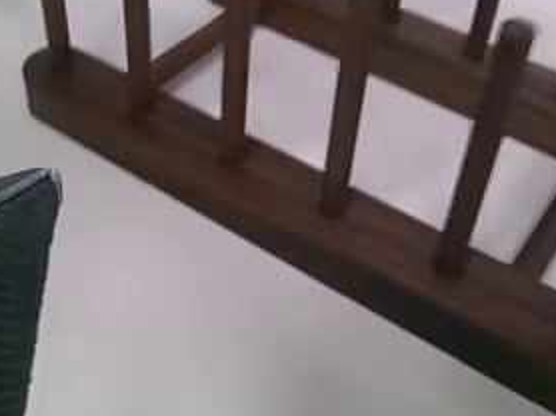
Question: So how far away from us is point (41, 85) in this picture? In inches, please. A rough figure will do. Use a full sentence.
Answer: The depth of point (41, 85) is 11 in.

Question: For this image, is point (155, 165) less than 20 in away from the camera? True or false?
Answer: True

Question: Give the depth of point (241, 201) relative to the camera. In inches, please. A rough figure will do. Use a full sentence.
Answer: The camera depth at point (241, 201) is 10 in.

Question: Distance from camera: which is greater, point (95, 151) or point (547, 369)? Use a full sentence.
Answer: Out of point (95, 151) and point (547, 369), the one further from the camera is point (95, 151).

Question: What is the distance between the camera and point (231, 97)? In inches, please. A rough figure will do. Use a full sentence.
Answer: The distance between the lens and point (231, 97) is 10 in.

